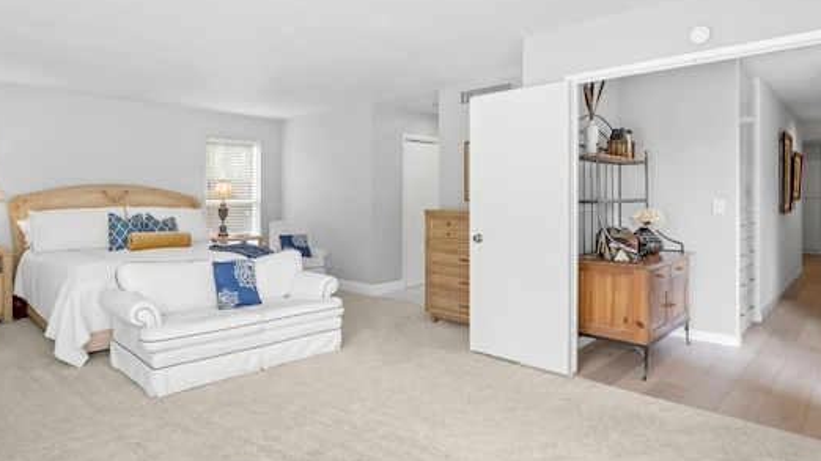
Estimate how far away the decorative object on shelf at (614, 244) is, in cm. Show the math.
Edge pixels: (594, 244), (638, 244)
Physical size ≈ 32.2 cm
Apparent size = 638 - 594 = 44 px
Focal length ≈ 530 px
Distance = focal length · physical size / apparent size = 530 · 32.2 / 44 = 387.9 cm
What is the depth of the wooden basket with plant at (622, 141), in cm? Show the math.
Edge pixels: (622, 127), (622, 157)
Physical size ≈ 25.5 cm
Apparent size = 157 - 127 = 30 px
Distance = focal length · physical size / apparent size = 530 · 25.5 / 30 = 450.5 cm
